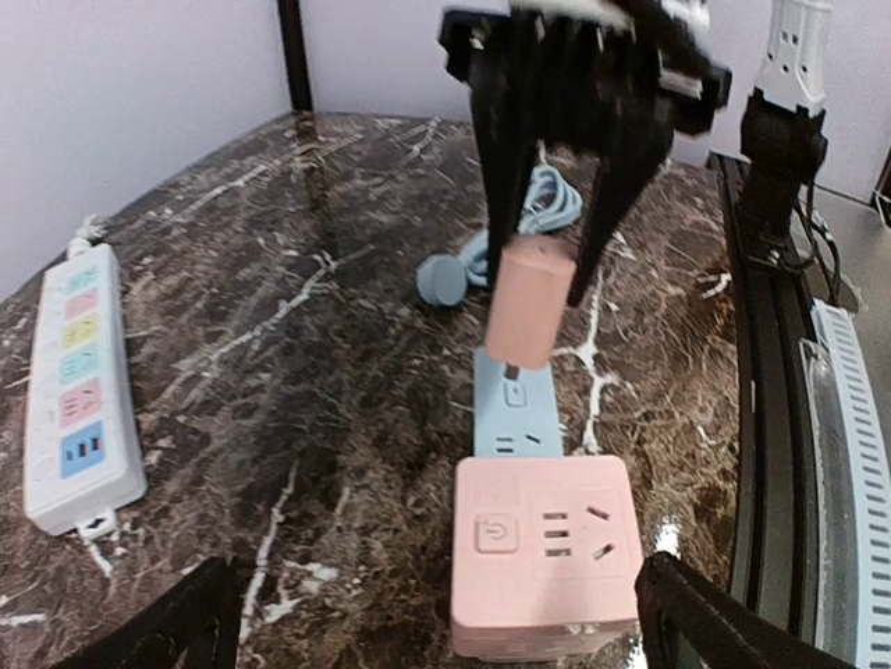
[request] Distance of the white power strip @ x=85, y=473 from the lens? Use a full sentence.
[reply] In camera coordinates, the white power strip @ x=85, y=473 has a depth of 21.3 cm.
[request] Distance of the pink adapter @ x=549, y=558 from the lens? Use a full sentence.
[reply] In camera coordinates, the pink adapter @ x=549, y=558 has a depth of 13.0 cm.
[request] Which way is the white power strip @ x=85, y=473 from the fingertips, left or right, and how far? Use a full sentence.
[reply] Centering the tool tip on the white power strip @ x=85, y=473 calls for a sideways translation of 20.0 cm to the left.
[request] am I lined up on the pink adapter @ x=549, y=558 to within 3 cm
Yes or no?
[reply] no
